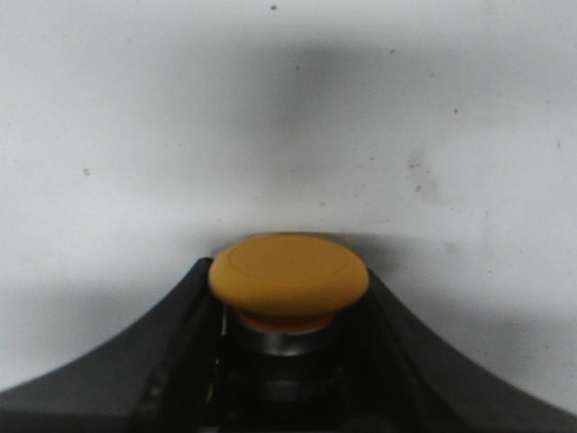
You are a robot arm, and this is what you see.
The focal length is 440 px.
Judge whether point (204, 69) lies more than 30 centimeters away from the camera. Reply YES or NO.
NO
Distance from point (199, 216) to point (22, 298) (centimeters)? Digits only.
5.5
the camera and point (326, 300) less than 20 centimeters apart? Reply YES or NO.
YES
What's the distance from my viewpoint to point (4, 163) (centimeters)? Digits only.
11.8
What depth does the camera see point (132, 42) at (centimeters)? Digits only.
11.4
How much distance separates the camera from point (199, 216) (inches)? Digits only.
4.8
